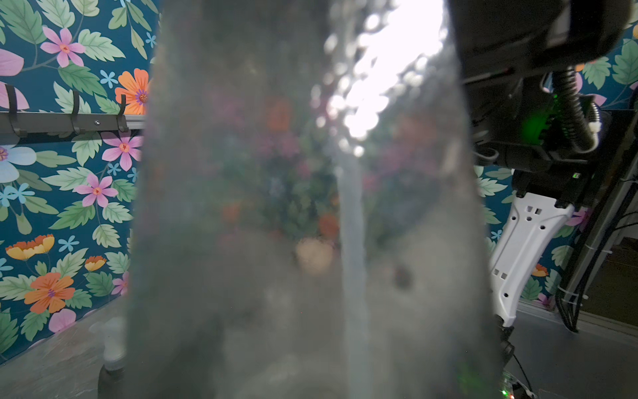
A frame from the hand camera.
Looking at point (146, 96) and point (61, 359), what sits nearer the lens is point (61, 359).
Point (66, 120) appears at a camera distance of 42.0 centimetres.
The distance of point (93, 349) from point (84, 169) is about 34.6 centimetres.
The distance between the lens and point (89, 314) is 49.8 centimetres.
